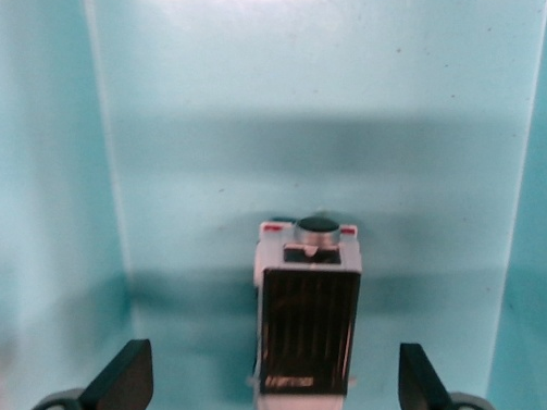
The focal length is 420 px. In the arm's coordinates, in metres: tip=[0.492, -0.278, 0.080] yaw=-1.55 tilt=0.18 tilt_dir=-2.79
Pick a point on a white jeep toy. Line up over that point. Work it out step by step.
White jeep toy: pixel (307, 319)
Spot straight below the gripper: (279, 319)
Offset right in the image ≈ 0.012 m
Offset up in the image ≈ 0.000 m
Image right, in the arm's axes = (cos(yaw), sin(yaw)) = (cos(-1.55), sin(-1.55)) = (0.021, -1.000)
Image up, in the arm's axes = (-sin(yaw), cos(yaw)) = (1.000, 0.021)
Move = offset right × image right + offset up × image up = 0.012 × (0.021, -1.000) + 0.000 × (1.000, 0.021) = (0.000, -0.012) m
New position = tip + move = (0.492, -0.278) + (0.000, -0.012) = (0.492, -0.290) m
Distance to move = √(0.000² + (-0.012)²) = 0.012 m
Lined up before moving (within 0.02 m)? 0.012 < 0.02, so yes
